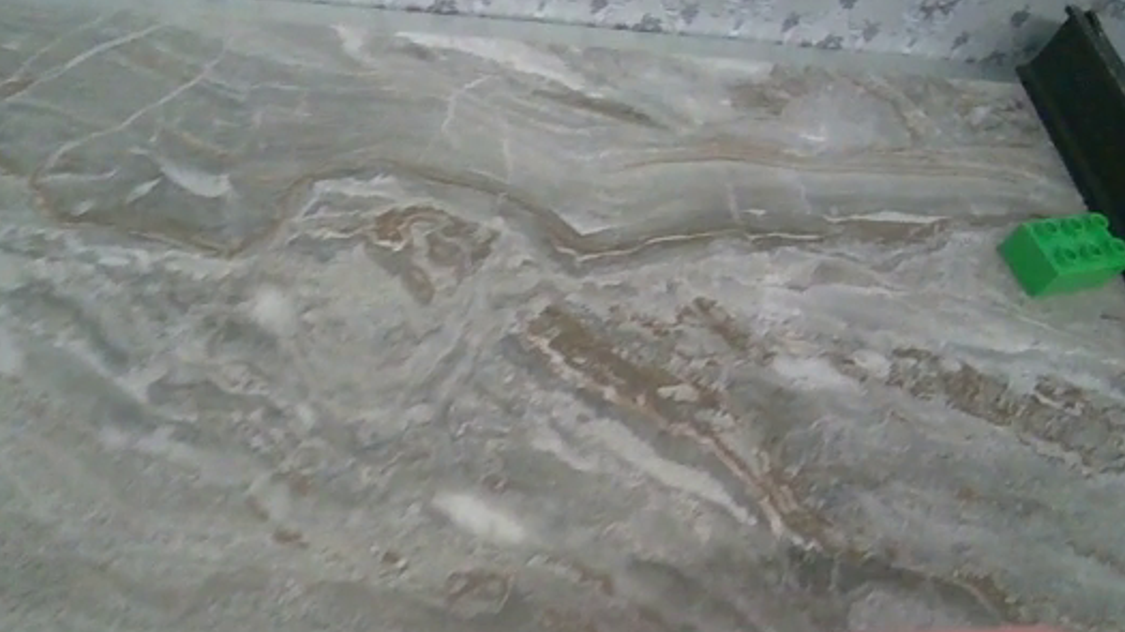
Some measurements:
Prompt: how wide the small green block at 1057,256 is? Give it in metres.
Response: approximately 0.03 metres

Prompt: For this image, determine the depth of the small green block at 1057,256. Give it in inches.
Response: approximately 15 inches

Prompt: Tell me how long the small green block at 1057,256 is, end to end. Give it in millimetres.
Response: approximately 55 millimetres

